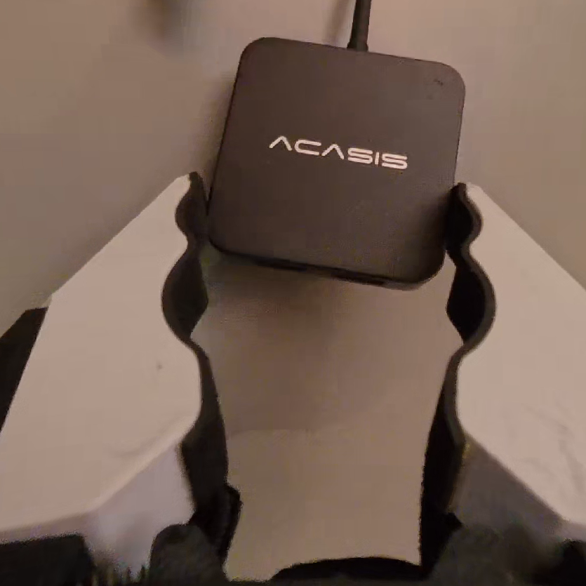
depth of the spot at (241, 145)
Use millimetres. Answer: Maybe 140 mm.
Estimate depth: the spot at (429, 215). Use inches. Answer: Close to 5.4 in.
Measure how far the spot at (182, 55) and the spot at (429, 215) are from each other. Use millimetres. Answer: That's roughly 85 mm.
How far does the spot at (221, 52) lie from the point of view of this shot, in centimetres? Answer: Maybe 16.0 cm.
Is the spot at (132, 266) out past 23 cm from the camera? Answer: No
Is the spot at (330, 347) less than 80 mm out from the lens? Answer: No
